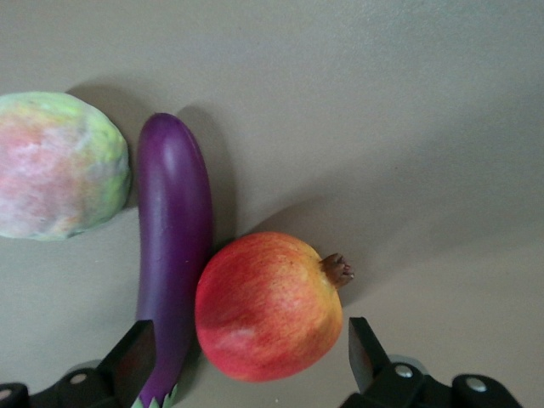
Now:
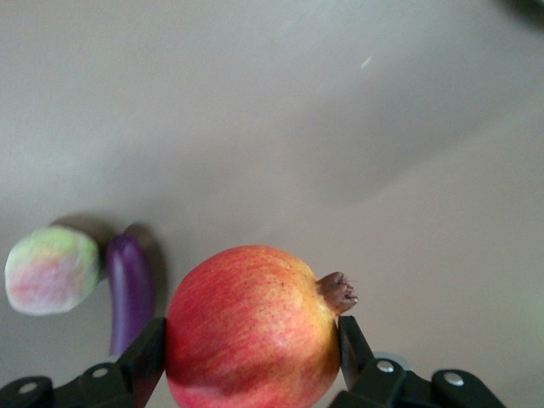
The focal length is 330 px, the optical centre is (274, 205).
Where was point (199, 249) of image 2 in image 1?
[295, 165]
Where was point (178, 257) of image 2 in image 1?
[257, 179]
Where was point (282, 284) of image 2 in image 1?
moved
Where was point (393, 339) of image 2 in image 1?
out of view
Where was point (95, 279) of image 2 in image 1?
[115, 191]
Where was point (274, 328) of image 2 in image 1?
moved
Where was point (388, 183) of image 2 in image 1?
out of view
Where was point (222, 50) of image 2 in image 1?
out of view
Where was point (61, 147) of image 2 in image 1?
out of view
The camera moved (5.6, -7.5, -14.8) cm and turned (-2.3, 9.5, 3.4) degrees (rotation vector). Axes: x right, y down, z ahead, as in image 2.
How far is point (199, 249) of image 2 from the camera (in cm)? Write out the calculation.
In image 1: (295, 165)
Lens distortion: small
With the camera's turn undone = (295, 165) rotated by (2.3, -9.5, -3.4) degrees = (237, 152)
Parallax in y = 152 − 249 = -97 px
Pixels from centre = 152 − 205 = -53 px
Depth = (focal length × move down − pixels from centre × move ahead) / parallax = (330 × (-7.5) − (-53) × (-14.8)) / (-97) = (-2475 − 784.4) / (-97) = -3259.4 / (-97) = 33.6 cm
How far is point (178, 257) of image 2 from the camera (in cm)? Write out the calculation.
In image 1: (257, 179)
Lens distortion: small
With the camera's turn undone = (257, 179) rotated by (2.3, -9.5, -3.4) degrees = (199, 168)
Parallax in y = 168 − 257 = -89 px
Pixels from centre = 168 − 205 = -37 px
Depth = (focal length × move down − pixels from centre × move ahead) / parallax = (330 × (-7.5) − (-37) × (-14.8)) / (-89) = (-2475 − 547.6) / (-89) = -3022.6 / (-89) = 34.0 cm
